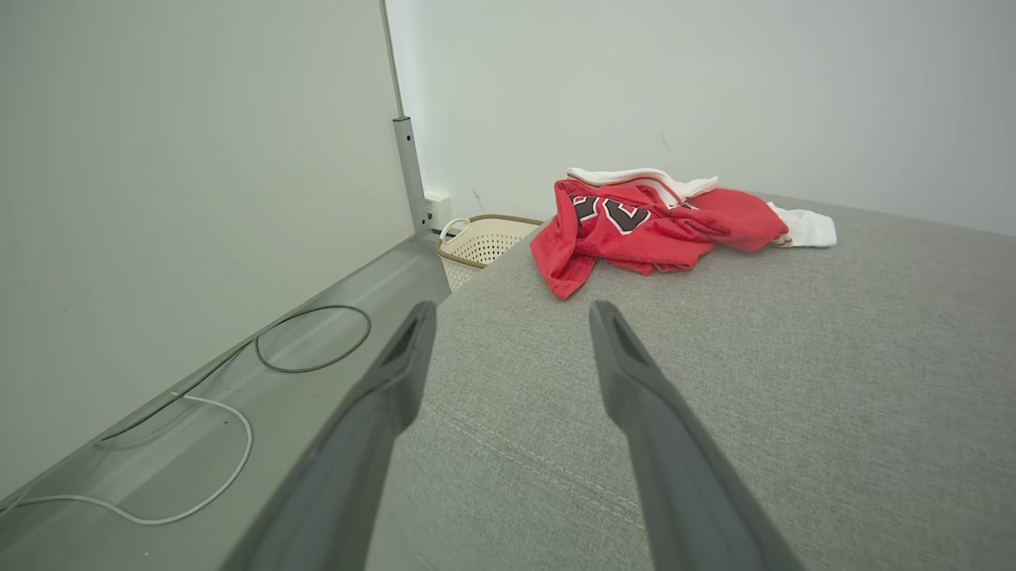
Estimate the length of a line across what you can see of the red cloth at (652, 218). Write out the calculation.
True span ≈ 21.1 cm
Opposite edges: (530, 247), (750, 195)
Span in the image = √((750 - 530)² + (247 - 195)²) = 226 px
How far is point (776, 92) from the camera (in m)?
0.545
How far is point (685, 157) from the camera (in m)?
0.650
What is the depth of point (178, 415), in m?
0.639
